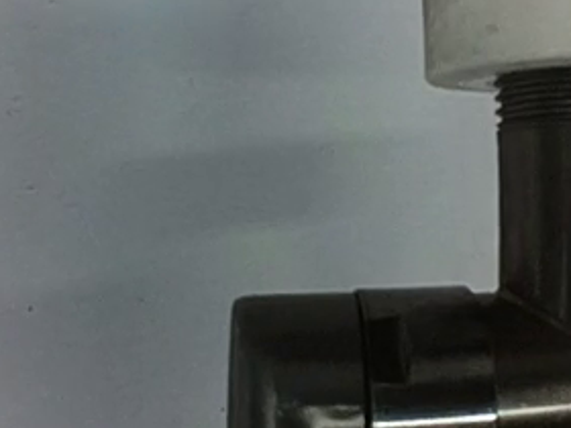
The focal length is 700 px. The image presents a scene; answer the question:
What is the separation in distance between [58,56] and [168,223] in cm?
6.7

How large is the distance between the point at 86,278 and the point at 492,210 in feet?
0.717

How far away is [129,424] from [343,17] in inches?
7.15

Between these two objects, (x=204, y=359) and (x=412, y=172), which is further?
(x=412, y=172)

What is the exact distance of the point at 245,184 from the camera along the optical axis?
257 millimetres

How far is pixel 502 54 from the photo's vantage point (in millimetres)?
80

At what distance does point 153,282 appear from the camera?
235mm

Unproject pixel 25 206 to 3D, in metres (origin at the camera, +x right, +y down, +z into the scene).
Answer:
(-0.080, -0.002, 0.206)

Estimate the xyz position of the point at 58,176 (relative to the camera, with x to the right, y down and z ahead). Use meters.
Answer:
(-0.071, -0.011, 0.212)

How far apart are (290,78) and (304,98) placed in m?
0.010

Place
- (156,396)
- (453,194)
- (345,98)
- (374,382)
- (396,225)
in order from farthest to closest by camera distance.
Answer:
(453,194) > (396,225) > (345,98) > (156,396) > (374,382)

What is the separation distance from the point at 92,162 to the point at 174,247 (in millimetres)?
42

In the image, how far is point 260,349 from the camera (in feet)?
0.256

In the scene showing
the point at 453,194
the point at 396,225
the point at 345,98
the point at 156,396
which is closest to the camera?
the point at 156,396

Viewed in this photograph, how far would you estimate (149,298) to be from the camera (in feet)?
0.766

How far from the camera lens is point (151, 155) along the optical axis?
232 mm

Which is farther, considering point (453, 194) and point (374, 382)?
point (453, 194)

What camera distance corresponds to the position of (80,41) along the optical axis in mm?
215

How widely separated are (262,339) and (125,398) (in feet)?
0.540

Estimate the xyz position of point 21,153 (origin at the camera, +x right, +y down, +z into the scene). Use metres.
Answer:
(-0.081, -0.018, 0.204)

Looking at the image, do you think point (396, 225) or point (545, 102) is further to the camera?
point (396, 225)

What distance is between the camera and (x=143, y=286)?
0.232m

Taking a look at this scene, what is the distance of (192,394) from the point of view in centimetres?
24.5
